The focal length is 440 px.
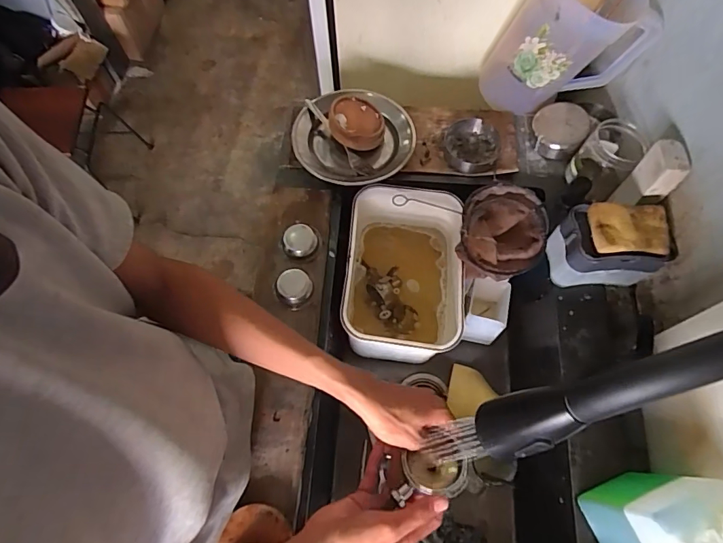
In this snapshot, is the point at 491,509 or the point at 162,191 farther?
the point at 162,191

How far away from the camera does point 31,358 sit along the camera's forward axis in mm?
266

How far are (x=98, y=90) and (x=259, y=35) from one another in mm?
892

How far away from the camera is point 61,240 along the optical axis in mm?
316

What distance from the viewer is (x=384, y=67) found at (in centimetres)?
97.0

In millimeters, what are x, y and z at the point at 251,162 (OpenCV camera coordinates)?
(-522, -512, 2099)

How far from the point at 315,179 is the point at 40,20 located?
75.97 inches

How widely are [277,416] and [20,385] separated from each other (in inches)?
16.09

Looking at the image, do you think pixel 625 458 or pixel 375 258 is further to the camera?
pixel 375 258

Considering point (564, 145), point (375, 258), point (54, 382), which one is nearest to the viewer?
point (54, 382)

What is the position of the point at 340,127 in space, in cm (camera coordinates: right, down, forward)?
(-3.6, -24.9, 77.0)

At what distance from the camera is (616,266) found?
0.63 m

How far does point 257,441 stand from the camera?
2.044 feet

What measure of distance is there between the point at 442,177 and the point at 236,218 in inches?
52.14

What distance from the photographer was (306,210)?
75.0 centimetres

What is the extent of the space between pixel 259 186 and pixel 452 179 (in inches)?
54.22

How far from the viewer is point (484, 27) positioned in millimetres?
850

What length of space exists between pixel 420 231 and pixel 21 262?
71.2 cm

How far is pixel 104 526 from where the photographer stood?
338 mm

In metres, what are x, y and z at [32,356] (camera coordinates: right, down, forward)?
(-0.198, 0.051, 0.267)

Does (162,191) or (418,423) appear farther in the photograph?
(162,191)

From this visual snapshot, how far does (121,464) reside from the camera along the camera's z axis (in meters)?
0.35

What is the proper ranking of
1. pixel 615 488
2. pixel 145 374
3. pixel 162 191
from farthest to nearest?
pixel 162 191
pixel 615 488
pixel 145 374
